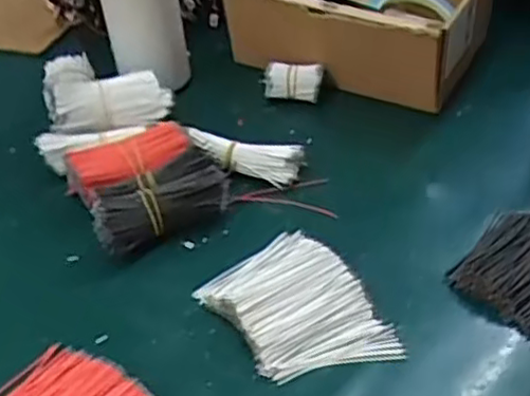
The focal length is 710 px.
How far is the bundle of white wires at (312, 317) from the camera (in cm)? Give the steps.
Endpoints: (281, 232), (376, 361)
Real size ≈ 10.5 cm
Size in pixels = √((376 − 281)² + (361 − 232)²) = 160 px
Distance from the camera = focal length × real size ÷ size in pixels = 710 × 10.5 ÷ 160 = 46.6 cm
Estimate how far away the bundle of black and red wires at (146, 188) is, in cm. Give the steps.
Endpoints: (94, 231), (224, 171)
Real size ≈ 11.0 cm
Size in pixels = √((224 − 94)² + (231 − 171)²) = 143 px
Distance from the camera = focal length × real size ÷ size in pixels = 710 × 11.0 ÷ 143 = 54.6 cm
